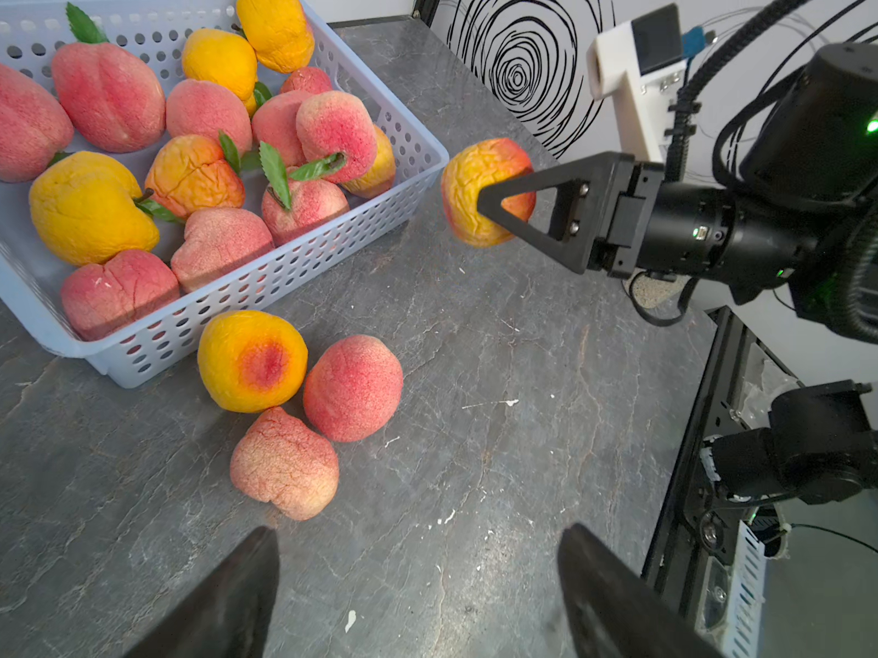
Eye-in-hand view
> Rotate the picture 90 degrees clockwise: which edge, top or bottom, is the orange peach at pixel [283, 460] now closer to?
top
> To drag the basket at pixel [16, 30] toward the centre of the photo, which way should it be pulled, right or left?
right
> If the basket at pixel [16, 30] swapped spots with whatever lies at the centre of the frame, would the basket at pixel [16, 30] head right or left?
right
